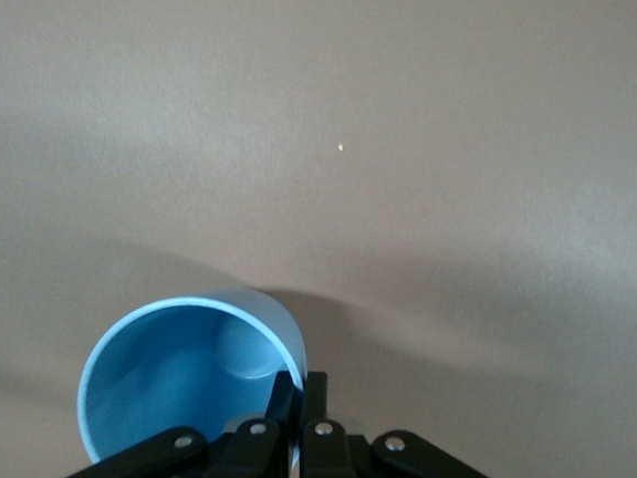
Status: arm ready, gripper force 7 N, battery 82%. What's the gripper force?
The gripper force is 7 N.
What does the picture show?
A black gripper holds a light blue cup by its rim above a plain greyish surface with a tiny pale speck on it.
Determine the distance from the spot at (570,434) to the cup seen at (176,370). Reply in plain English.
223 millimetres or so.
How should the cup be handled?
Grip the rim gently and keep it steady.
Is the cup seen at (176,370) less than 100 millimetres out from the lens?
no
